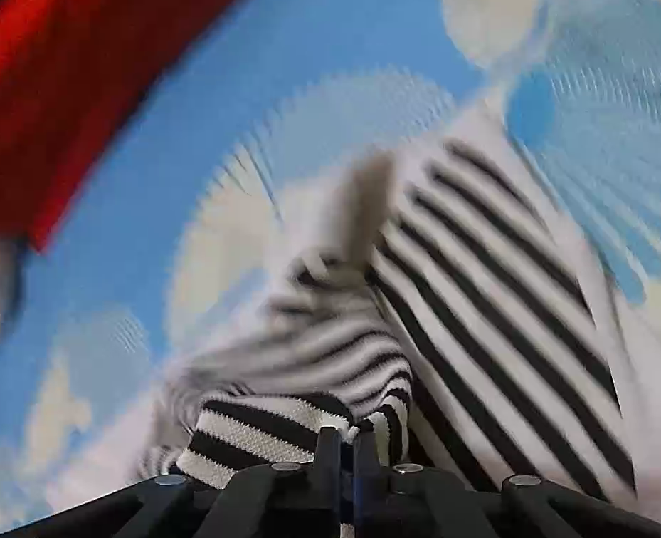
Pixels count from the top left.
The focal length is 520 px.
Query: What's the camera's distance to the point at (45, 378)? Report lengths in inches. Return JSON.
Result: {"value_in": 21}
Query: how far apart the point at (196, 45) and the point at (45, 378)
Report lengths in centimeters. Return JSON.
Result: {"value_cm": 44}
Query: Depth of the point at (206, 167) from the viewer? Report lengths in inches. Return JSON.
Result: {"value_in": 18}
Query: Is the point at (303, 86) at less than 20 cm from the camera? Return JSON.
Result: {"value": false}
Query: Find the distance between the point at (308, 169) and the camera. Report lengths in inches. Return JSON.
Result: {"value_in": 15}
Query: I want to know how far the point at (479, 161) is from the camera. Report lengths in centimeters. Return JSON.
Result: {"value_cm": 26}
